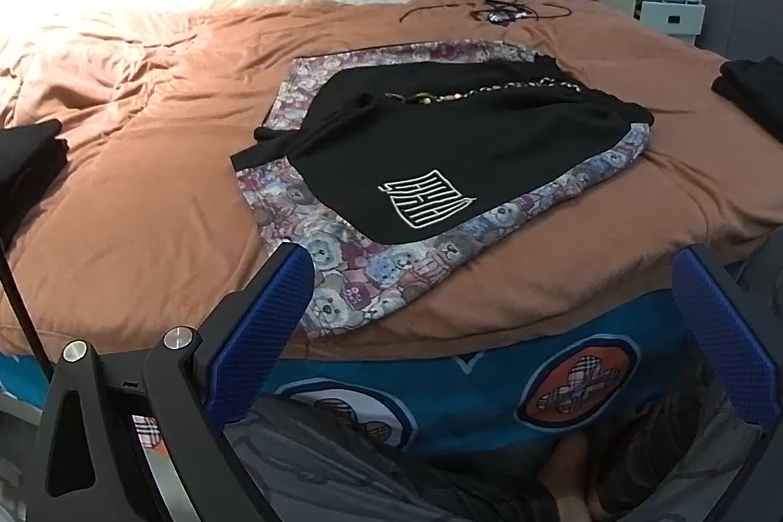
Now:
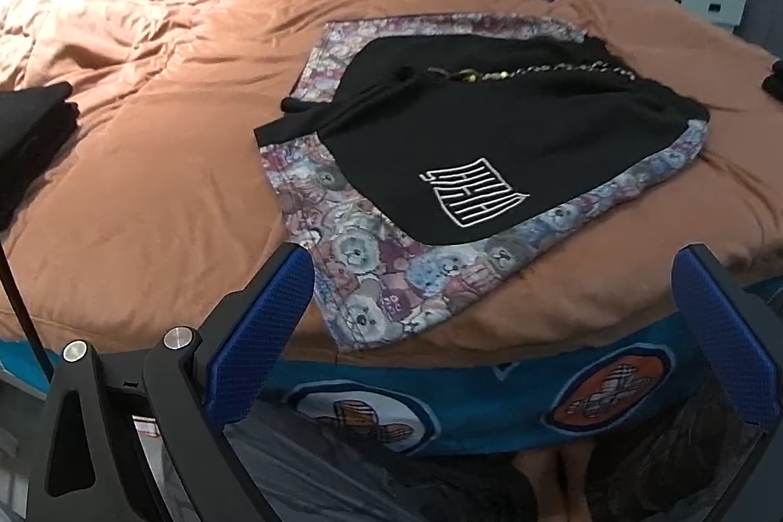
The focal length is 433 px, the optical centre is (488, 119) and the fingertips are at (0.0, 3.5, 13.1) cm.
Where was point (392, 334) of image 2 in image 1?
[354, 321]
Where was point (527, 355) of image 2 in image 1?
[486, 344]
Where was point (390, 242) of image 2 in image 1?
[352, 244]
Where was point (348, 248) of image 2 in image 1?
[314, 249]
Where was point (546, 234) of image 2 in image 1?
[489, 229]
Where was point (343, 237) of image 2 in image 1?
[309, 240]
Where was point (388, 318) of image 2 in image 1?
[350, 307]
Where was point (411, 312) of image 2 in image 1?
[371, 301]
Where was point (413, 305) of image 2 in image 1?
[372, 295]
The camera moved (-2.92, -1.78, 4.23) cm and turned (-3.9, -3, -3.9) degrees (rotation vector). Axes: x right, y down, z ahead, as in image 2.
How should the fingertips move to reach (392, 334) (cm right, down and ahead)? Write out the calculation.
Match in image 1: (354, 321)
Lens distortion: large, but it mostly cancels out here
Corrected for the turn = (354, 321) rotated by (3.9, 3, 3.9) degrees = (370, 275)
Shift in y = 275 − 334 = -59 px
Pixels from centre = 275 − 119 = 156 px
Depth = (focal length × move down − pixels from centre × move ahead) / shift = (433 × (-1.78) − 156 × 4.23) / (-59) = (-770.74 − 659.88) / (-59) = -1430.62 / (-59) = 24.2 cm
Right of the camera ≈ -6.0 cm
Down from the camera ≈ 13.5 cm
Offset = (right, down, depth) − fingertips = (-6.0, 13.5, 24.2) − (0.0, 3.5, 13.1) = (-6.0, 10.0, 11.1) cm
Would closing now pinch that exact spot? no
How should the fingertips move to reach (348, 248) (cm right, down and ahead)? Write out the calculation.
Match in image 1: (314, 249)
Lens distortion: too large to triangulate
Depth by eye ≈ 28.3 cm
Right of the camera ≈ -9.8 cm
Down from the camera ≈ 9.1 cm
Offset = (right, down, depth) − fingertips = (-9.8, 9.1, 28.3) − (0.0, 3.5, 13.1) = (-9.8, 5.6, 15.2) cm
Would closing now pinch that exact spot? no
